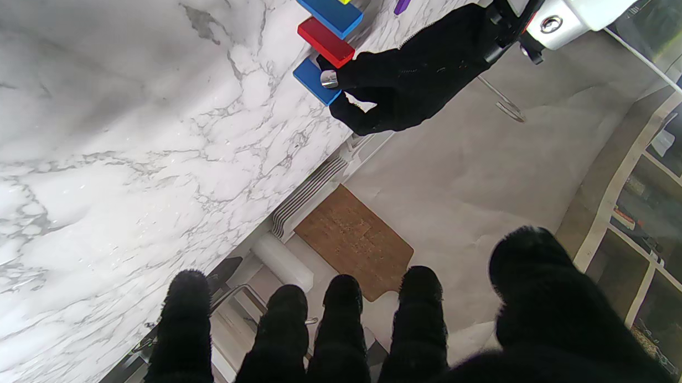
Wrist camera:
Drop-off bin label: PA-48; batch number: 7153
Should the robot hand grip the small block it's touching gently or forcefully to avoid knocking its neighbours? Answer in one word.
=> Gently
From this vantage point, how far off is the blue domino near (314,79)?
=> roughly 10.6 inches
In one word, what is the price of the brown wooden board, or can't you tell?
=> Unknown
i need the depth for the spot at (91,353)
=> roughly 14.9 inches
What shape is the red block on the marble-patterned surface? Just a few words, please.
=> A rectangular block
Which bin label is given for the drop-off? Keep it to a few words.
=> Bin PA-48
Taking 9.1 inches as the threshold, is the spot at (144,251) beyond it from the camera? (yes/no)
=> yes
